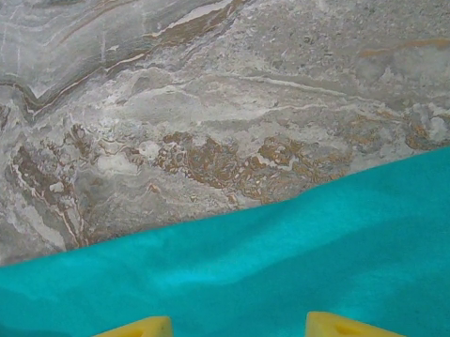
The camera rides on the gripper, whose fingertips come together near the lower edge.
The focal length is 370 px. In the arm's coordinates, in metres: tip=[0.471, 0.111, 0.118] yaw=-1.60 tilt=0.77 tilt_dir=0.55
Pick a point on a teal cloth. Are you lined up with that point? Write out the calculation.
Teal cloth: at (414, 248)
Spot straight below the gripper: (331, 295)
Error right in the image ≈ 0.037 m
Error up in the image ≈ 0.021 m
Image right, in the arm's axes = (cos(yaw), sin(yaw)) = (cos(-1.60), sin(-1.60)) = (-0.029, -1.000)
Image up, in the arm's axes = (-sin(yaw), cos(yaw)) = (1.000, -0.029)
Move = error right × image right + error up × image up = 0.037 × (-0.029, -1.000) + 0.021 × (1.000, -0.029) = (0.020, -0.038) m
Goal = tip + move = (0.471, 0.111) + (0.020, -0.038) = (0.491, 0.073) m
Distance to move = √(0.020² + (-0.038)²) = 0.043 m
Lined up (within 0.02 m)? 0.043 ≥ 0.02, so no
